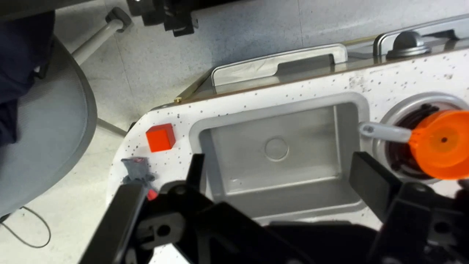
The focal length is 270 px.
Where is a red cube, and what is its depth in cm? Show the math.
Pixel: (160, 138)
Opposite edges: (147, 140), (174, 135)
Apparent size = sqrt((174 - 147)^2 + (140 - 135)^2) = 27 px
True size ≈ 3.6 cm
Depth = focal length * true size / apparent size = 270 * 3.6 / 27 = 36.0 cm
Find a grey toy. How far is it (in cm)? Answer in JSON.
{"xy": [137, 170], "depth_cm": 38.2}
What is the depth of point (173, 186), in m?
0.114
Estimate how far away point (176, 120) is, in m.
0.378
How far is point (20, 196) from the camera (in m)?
0.544
